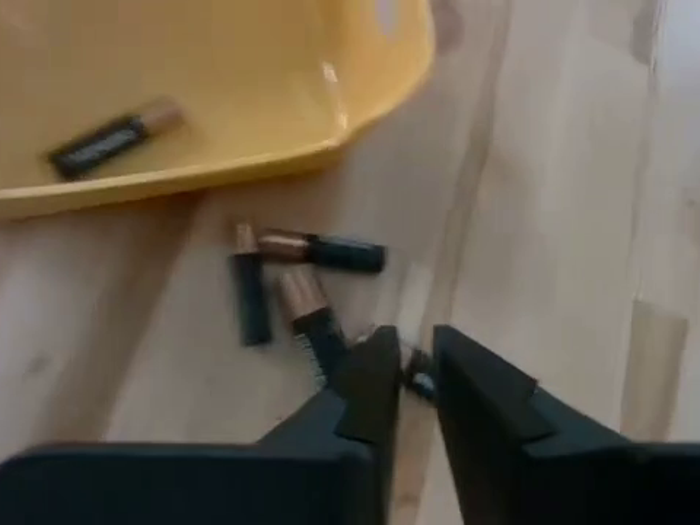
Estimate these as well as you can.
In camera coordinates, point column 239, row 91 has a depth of 181mm.
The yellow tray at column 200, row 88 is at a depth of 178mm.
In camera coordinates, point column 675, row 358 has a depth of 200mm.
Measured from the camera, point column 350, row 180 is 183mm away.
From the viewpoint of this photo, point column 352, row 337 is 170mm away.
